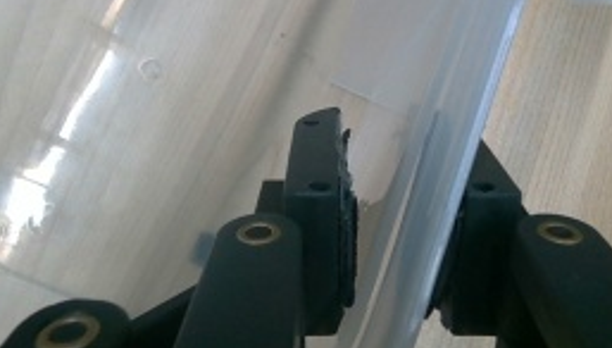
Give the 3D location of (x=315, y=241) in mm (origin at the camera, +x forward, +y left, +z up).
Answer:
(83, -2, -11)

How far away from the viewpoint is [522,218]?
80 millimetres

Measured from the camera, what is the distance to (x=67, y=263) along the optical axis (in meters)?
0.159

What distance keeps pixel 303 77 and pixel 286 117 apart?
0.015 meters

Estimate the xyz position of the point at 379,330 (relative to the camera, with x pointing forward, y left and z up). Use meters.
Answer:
(0.085, -0.012, -0.026)

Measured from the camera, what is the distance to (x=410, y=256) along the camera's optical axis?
83 millimetres

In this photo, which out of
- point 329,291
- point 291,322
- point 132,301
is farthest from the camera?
point 132,301

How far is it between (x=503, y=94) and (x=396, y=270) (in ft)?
0.374

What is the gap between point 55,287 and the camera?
0.516 ft

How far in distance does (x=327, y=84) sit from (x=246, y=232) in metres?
0.102

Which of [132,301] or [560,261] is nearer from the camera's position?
[560,261]

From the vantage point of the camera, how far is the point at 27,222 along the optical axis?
0.523ft

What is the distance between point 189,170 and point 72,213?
0.120 ft

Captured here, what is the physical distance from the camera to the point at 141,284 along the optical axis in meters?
0.159

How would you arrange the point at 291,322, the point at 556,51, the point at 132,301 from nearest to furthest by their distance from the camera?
the point at 291,322, the point at 132,301, the point at 556,51

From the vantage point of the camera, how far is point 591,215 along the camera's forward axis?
17.0 centimetres

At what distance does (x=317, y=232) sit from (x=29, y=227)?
4.47 inches

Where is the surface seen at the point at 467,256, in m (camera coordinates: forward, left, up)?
(0.082, -0.026, -0.013)

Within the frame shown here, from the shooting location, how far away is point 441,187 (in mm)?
80

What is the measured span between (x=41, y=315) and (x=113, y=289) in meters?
0.098

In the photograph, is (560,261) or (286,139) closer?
(560,261)

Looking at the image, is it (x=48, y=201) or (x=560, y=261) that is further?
(x=48, y=201)

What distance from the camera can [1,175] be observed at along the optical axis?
161 millimetres
